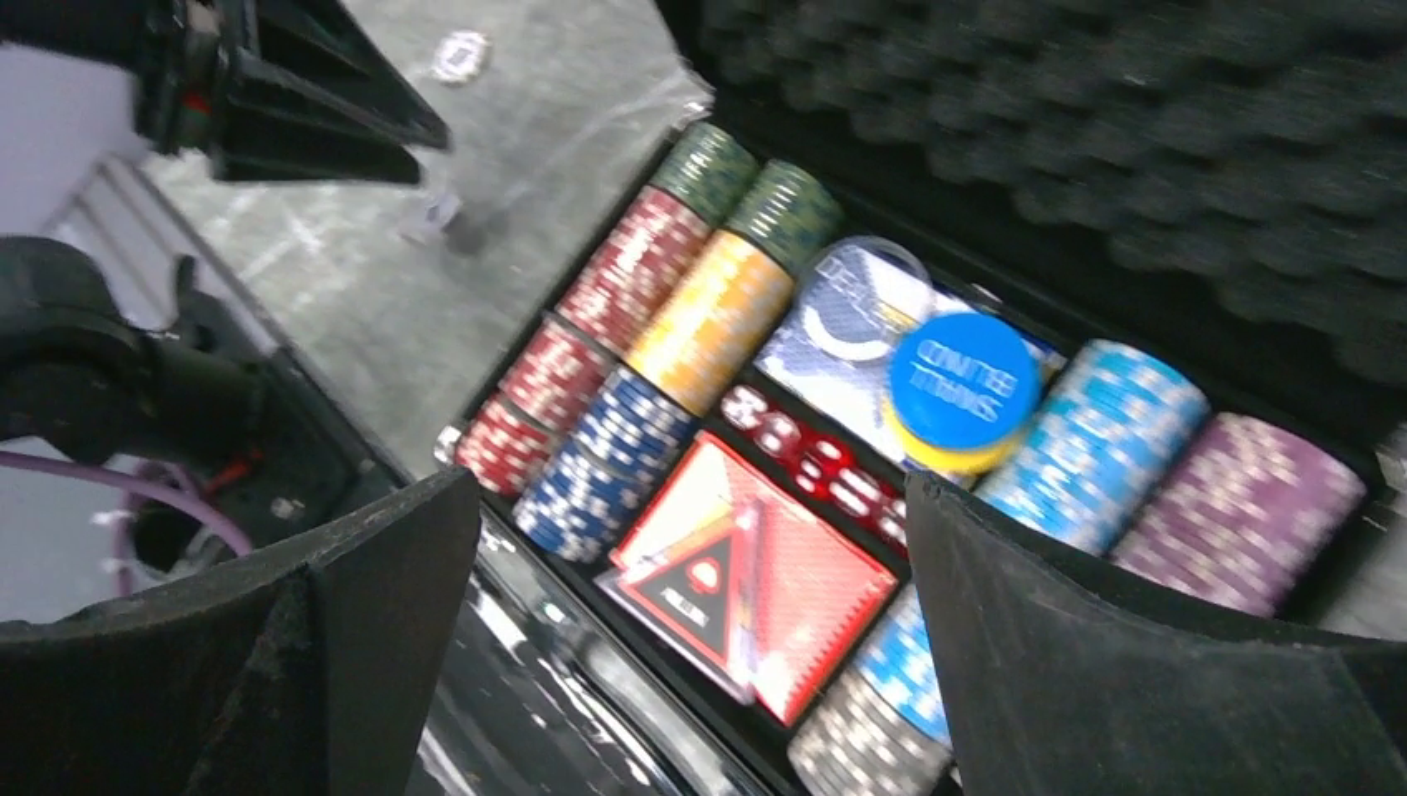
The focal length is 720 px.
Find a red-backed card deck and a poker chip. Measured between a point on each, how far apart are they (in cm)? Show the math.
Red-backed card deck: pixel (740, 576), depth ≈ 26.1 cm
Poker chip: pixel (1258, 496), depth ≈ 20.4 cm
Difference across the image ≈ 15.1 cm
Depth difference = 26.1 - 20.4 = 5.7 cm
Total distance = sqrt(difference across the image^2 + depth difference^2) = sqrt(15.1^2 + 5.7^2) = 16.1 cm
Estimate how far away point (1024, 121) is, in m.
0.220
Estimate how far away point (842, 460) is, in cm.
27.1
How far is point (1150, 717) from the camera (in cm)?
6.4
